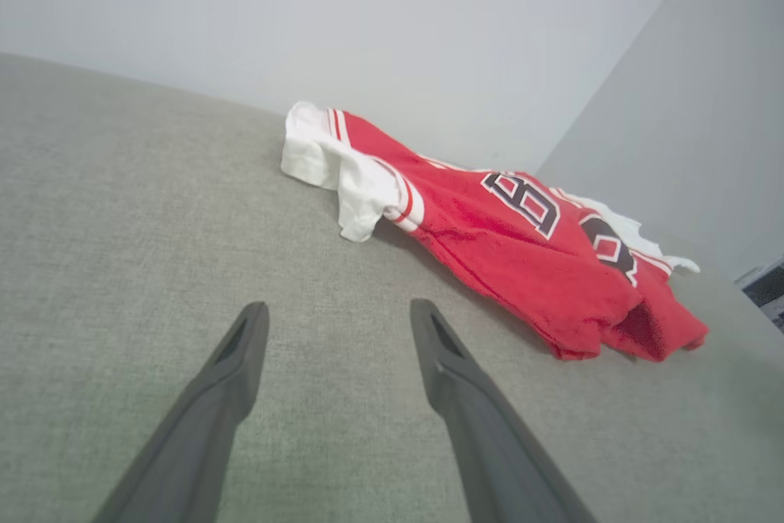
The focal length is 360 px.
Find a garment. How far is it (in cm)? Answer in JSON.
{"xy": [528, 244], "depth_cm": 22.2}
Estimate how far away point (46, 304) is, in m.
0.156
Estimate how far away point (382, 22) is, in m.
0.483
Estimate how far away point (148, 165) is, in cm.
24.0
